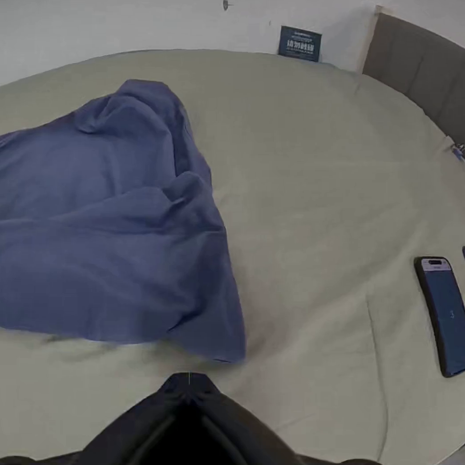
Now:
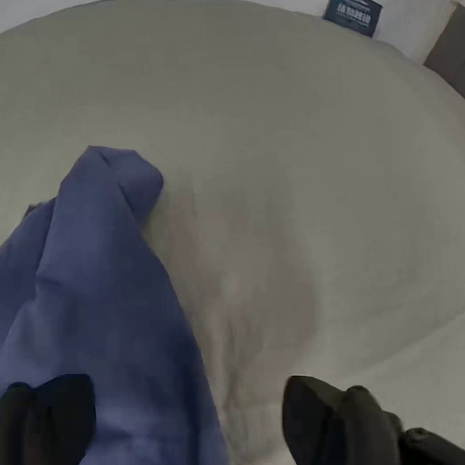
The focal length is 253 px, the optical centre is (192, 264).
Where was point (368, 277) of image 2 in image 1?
[258, 141]
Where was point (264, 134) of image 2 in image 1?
[210, 106]
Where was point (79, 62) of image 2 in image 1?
[117, 86]
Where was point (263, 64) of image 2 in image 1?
[216, 83]
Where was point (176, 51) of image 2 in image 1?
[170, 80]
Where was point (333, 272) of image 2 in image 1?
[237, 139]
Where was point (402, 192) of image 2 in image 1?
[288, 120]
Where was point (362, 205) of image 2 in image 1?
[257, 123]
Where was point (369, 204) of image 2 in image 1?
[262, 123]
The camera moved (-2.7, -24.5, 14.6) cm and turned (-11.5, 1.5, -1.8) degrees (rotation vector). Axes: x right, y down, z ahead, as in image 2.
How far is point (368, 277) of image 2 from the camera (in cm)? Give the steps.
Same point in image 1: (258, 141)
Lens distortion: too large to triangulate
Depth ≈ 14.6 cm
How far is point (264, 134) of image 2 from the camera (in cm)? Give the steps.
Same point in image 1: (210, 106)
Lens distortion: too large to triangulate
Depth ≈ 18.4 cm
